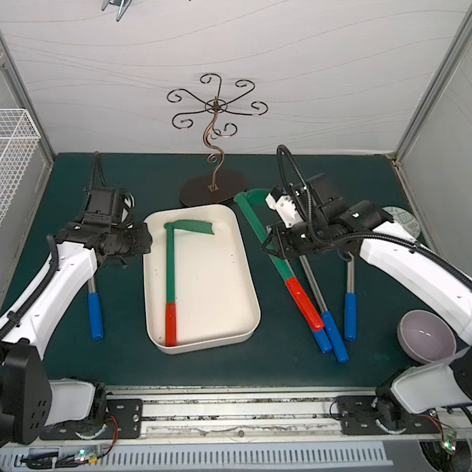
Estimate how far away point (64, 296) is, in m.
0.518
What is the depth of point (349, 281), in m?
0.930
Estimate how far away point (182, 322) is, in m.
0.880
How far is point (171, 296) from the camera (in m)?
0.908
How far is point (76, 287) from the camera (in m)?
0.542
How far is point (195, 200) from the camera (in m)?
1.103
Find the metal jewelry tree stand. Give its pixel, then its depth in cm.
(214, 105), 90.9 cm
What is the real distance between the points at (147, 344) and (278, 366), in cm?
29.6
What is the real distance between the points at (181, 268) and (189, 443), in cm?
38.3
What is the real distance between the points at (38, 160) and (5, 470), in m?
0.851
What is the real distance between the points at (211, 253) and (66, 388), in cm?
51.3
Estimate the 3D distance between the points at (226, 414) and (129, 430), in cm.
20.0
